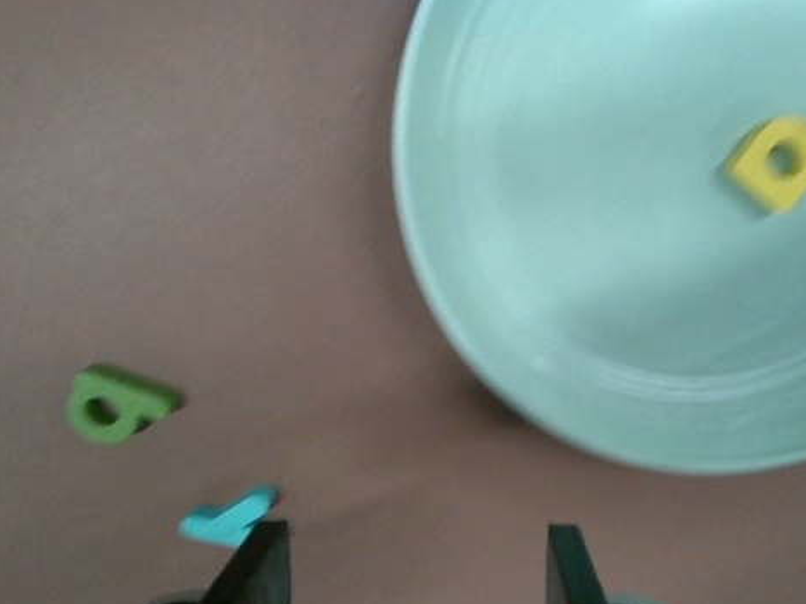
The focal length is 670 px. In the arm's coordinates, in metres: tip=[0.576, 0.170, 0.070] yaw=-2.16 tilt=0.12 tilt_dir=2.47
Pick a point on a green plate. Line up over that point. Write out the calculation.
Green plate: pixel (604, 42)
Spot straight below the gripper: (434, 431)
Error right in the picture ≈ 0.054 m
Error up in the picture ≈ 0.128 m
Picture right, in the arm's axes = (cos(yaw), sin(yaw)) = (cos(-2.16), sin(-2.16)) = (-0.556, -0.831)
Picture up, in the arm's axes = (-sin(yaw), cos(yaw)) = (0.831, -0.556)
Move = error right * picture right + error up * picture up = 0.054 * (-0.556, -0.831) + 0.128 * (0.831, -0.556) = (0.076, -0.116) m
New position = tip + move = (0.576, 0.170) + (0.076, -0.116) = (0.652, 0.054) m
Length of the move = sqrt(0.076^2 + (-0.116)^2) = 0.139 m
Already lined up (within 0.02 m)? 0.139 >= 0.02, so no
